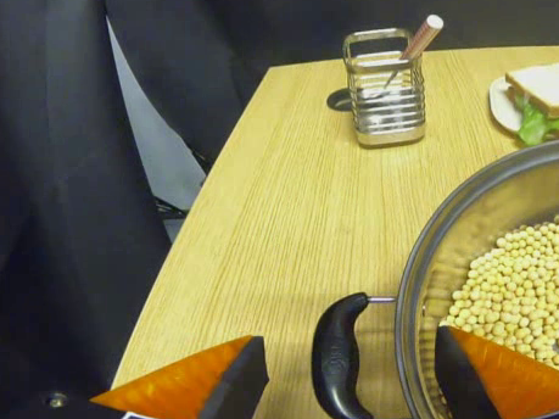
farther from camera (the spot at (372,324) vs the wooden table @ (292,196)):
wooden table @ (292,196)
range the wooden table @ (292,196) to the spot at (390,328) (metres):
0.152
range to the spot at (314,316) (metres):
0.240
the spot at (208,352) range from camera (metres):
0.136
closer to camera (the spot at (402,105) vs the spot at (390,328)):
spot at (390,328)
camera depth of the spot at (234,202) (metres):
0.340
